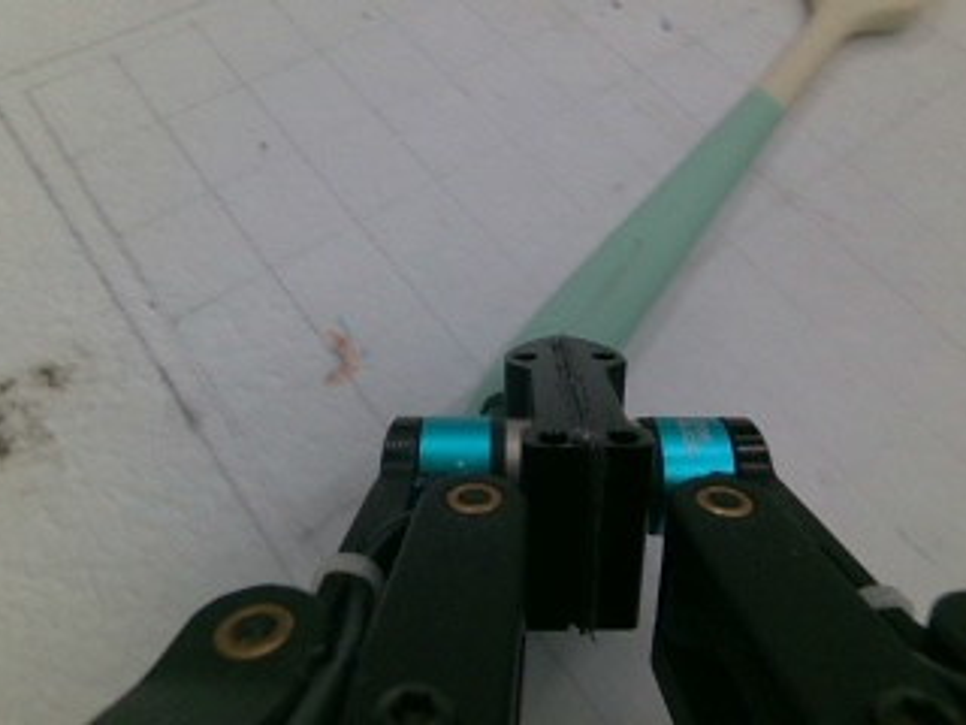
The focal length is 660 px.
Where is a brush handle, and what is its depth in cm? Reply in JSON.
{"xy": [596, 309], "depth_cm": 12.4}
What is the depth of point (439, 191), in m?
0.135
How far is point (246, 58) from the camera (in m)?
0.150
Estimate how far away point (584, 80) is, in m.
0.154
